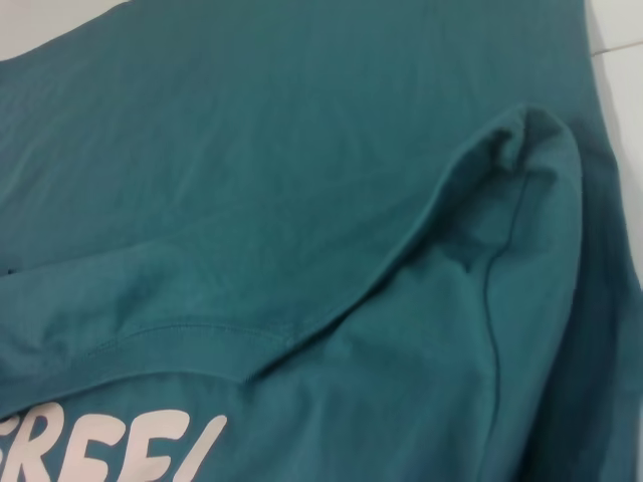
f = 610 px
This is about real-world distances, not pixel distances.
The distance separating the point at x=379, y=102 and the point at x=132, y=54 is roughly 260 mm.
Measured point to point, the point at x=472, y=387 and the point at x=282, y=17 are 305 mm apart.
The distance separating the point at x=136, y=214 and the point at x=253, y=148 is roughly 88 mm.
The point at x=379, y=102 has a depth from the camera of 340 mm.
